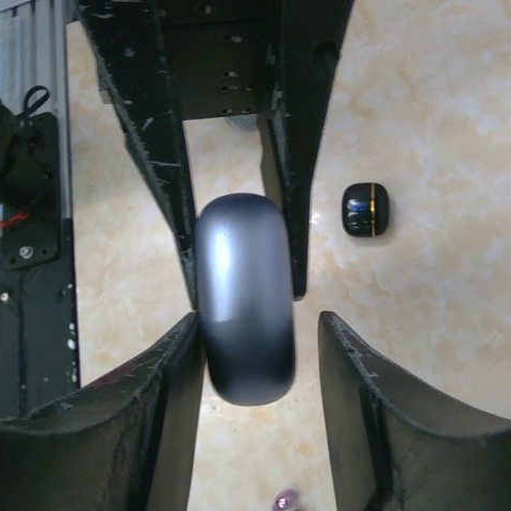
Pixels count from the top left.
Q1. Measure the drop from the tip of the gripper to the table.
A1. The tips are 10.9 inches up.

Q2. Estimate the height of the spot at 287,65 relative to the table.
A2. It's 12.6 inches up.

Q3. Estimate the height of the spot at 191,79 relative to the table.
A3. It's 11.6 inches up.

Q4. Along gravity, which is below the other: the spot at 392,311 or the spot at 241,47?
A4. The spot at 392,311 is lower.

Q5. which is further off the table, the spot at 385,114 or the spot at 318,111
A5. It's the spot at 318,111.

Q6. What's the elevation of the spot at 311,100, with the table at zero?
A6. It's 12.2 inches up.

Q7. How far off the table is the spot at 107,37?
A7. It's 13.4 inches up.

